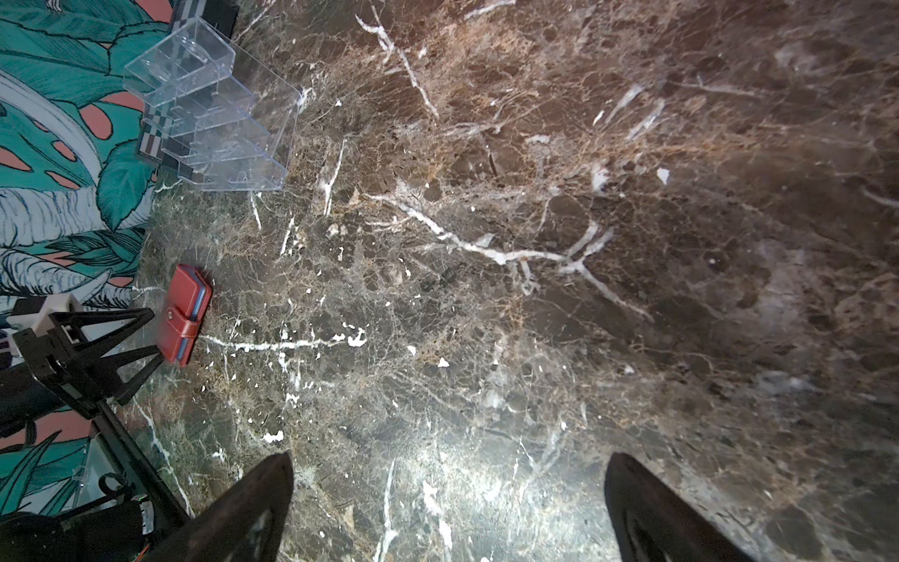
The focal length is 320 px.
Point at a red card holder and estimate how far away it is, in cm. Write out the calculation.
Pixel: (188, 295)
Endpoints: (166, 359), (197, 270)
Apparent size = √((197 - 166)² + (359 - 270)²) = 94 px
True size ≈ 11.7 cm
Depth = focal length · true size / apparent size = 320 · 11.7 / 94 = 39.8 cm
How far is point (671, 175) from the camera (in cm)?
16.4
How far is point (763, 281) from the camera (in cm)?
14.1
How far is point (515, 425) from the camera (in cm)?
18.9
